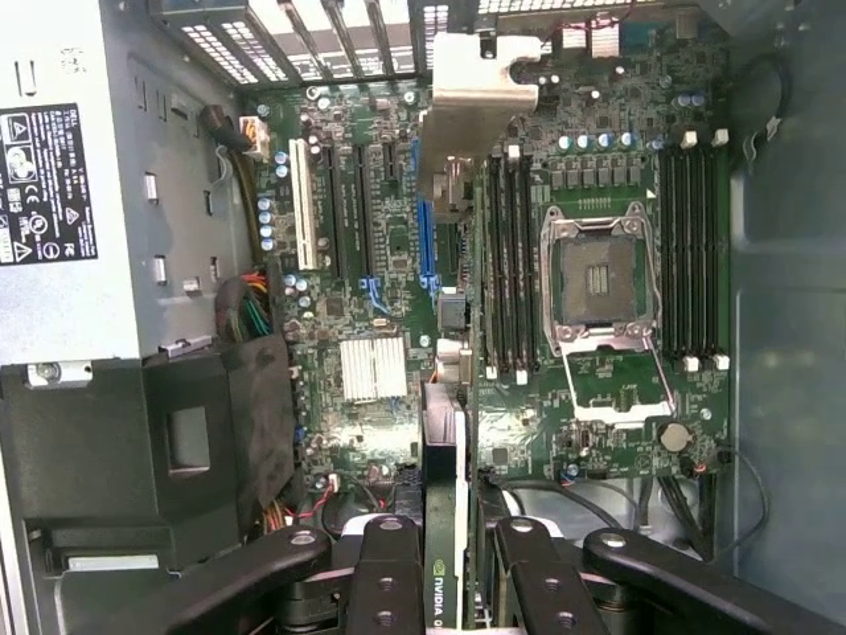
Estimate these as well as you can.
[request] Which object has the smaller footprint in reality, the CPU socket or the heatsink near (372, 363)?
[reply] the heatsink
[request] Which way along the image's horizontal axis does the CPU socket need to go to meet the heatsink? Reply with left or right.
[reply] left
